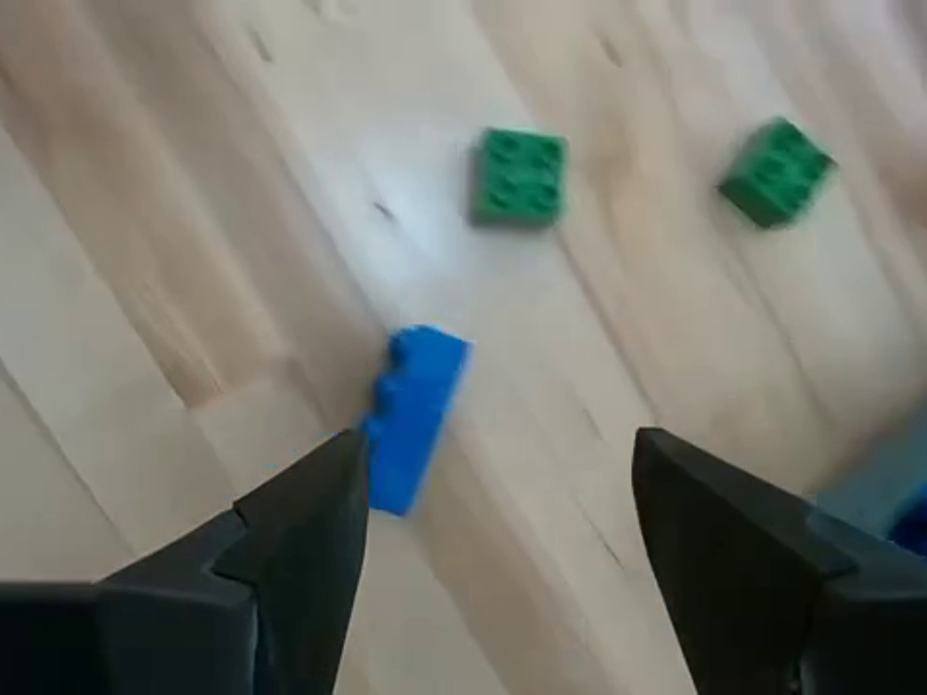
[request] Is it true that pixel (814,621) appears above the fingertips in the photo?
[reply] no
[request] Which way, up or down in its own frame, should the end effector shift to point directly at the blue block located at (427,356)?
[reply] down
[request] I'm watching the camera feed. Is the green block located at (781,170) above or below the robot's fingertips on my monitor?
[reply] above
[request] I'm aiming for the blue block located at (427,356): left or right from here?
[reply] left
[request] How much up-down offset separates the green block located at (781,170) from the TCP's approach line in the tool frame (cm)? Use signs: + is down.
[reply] -3.5
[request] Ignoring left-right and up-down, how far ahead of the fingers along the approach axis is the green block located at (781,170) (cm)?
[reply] 16.8
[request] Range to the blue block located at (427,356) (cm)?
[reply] 21.7
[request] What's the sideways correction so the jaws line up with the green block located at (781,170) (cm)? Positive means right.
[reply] 12.9
